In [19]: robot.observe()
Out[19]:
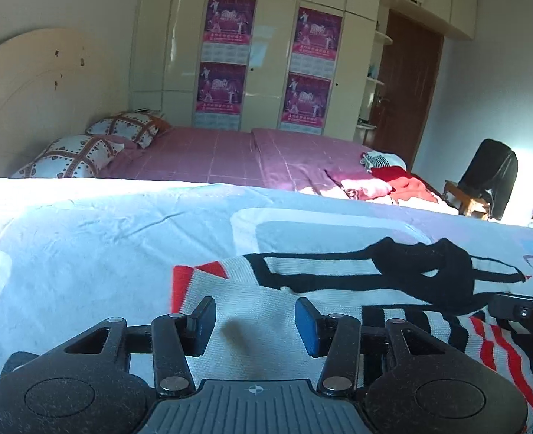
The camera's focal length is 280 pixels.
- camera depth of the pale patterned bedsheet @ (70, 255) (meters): 0.2
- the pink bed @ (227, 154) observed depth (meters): 1.4
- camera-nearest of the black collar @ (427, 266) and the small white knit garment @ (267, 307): small white knit garment
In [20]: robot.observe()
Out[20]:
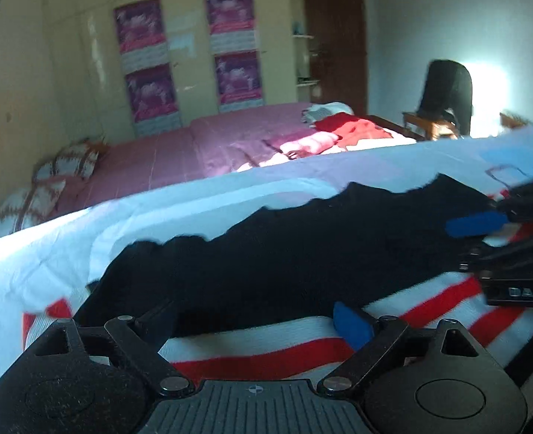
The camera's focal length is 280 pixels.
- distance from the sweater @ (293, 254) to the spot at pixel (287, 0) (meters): 2.6
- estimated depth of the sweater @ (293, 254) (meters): 0.2
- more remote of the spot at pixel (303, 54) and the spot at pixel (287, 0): spot at pixel (303, 54)
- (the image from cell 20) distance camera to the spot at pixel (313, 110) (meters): 1.5
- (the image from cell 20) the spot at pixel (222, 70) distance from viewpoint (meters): 2.1
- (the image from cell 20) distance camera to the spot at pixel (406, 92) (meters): 2.6
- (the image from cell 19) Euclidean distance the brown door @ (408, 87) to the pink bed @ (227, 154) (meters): 2.6
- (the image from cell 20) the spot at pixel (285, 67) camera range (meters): 2.3
